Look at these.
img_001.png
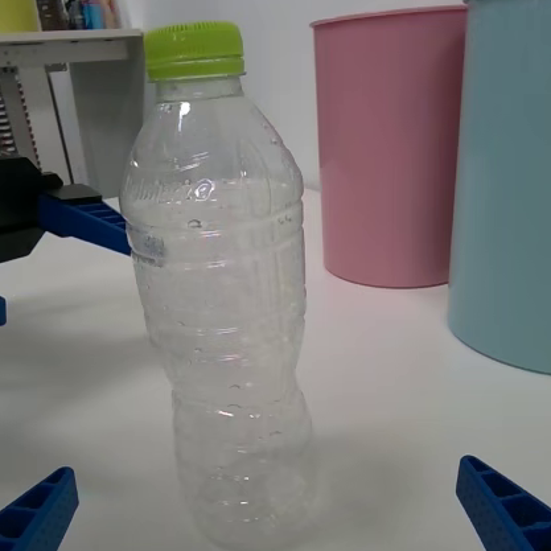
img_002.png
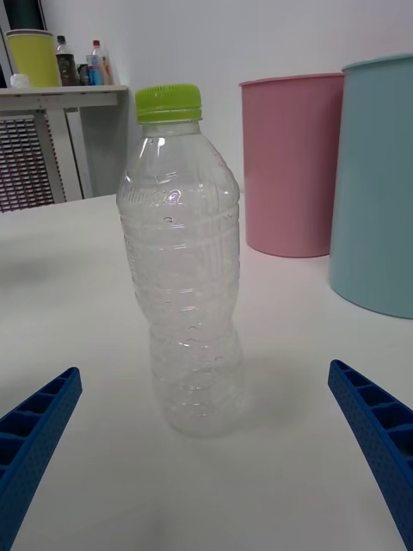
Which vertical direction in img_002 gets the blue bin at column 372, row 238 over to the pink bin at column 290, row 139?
Up
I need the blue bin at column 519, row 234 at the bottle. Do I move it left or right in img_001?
Left
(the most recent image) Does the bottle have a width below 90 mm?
Yes
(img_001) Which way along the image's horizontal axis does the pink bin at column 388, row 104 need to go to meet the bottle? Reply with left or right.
Left
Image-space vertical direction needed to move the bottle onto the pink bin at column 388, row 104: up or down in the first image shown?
Up
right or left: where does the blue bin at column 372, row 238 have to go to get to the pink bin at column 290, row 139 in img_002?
Left
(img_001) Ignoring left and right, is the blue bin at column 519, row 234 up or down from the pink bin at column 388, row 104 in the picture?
Down
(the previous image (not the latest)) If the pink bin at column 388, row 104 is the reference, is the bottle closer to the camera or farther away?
Closer
